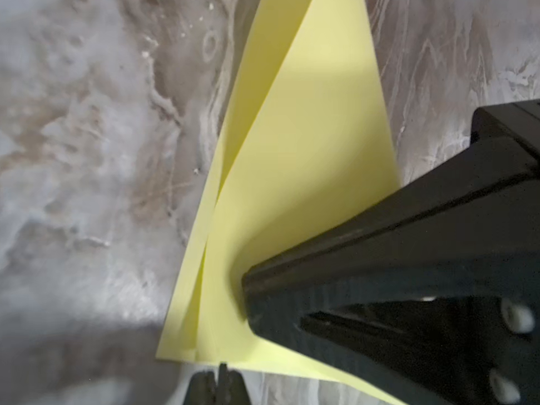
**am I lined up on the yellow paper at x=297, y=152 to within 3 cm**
Nope

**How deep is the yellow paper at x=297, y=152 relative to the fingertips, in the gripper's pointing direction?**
4.3 cm

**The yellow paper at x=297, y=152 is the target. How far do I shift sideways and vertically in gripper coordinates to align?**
Right: 2.4 cm, up: 4.1 cm

